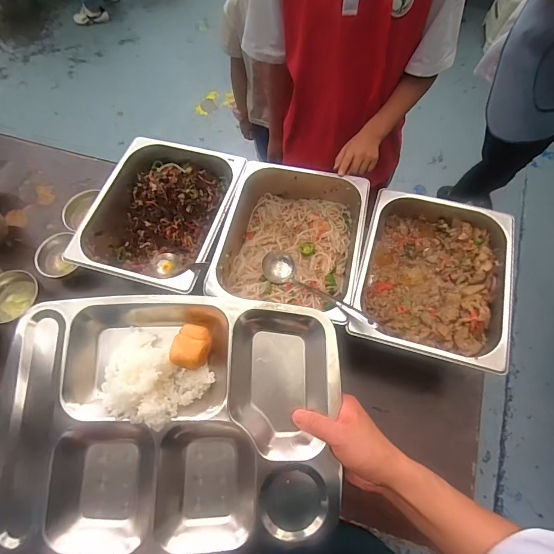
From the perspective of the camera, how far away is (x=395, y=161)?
3.288ft

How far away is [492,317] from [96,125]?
2241 mm

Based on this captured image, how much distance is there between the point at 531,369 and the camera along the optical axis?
1350mm

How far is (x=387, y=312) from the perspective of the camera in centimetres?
64.1

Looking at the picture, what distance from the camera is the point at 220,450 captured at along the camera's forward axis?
0.385m

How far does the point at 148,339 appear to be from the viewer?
0.392m

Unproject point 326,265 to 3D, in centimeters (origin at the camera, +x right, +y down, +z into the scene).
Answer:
(10.2, -2.2, 71.7)

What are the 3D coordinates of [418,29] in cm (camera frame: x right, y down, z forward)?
(26.8, -46.7, 67.1)

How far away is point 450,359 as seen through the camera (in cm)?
56.5

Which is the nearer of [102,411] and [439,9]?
[102,411]

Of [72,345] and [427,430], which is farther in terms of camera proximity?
[427,430]

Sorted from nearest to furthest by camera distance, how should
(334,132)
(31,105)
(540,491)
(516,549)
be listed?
(516,549) → (334,132) → (540,491) → (31,105)

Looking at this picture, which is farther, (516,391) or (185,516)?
(516,391)

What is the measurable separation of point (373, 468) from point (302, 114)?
76.3 centimetres

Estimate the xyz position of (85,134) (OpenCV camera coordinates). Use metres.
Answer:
(-1.072, -0.799, 2.048)

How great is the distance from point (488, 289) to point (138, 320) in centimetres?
59.3

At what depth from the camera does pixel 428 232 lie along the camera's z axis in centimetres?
72.9

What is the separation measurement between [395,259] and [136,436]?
1.812ft

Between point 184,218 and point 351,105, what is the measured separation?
0.442 m

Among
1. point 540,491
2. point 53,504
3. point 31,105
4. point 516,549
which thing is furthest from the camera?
point 31,105

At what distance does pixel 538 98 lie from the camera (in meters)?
0.977

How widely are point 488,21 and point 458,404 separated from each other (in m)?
2.567

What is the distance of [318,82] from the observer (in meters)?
0.759
